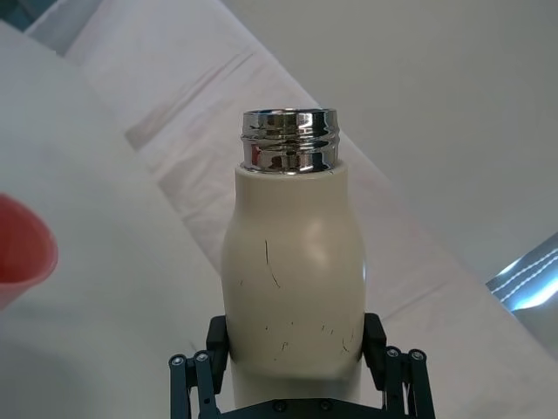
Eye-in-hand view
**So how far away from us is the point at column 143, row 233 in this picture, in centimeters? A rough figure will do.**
46 centimeters.

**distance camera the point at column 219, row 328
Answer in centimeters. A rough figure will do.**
16 centimeters.

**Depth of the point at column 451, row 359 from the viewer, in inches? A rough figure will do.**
20 inches.

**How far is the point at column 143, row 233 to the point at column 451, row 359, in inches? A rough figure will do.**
19 inches.

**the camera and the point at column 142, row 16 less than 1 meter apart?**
Yes.

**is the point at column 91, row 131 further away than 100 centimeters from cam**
No.

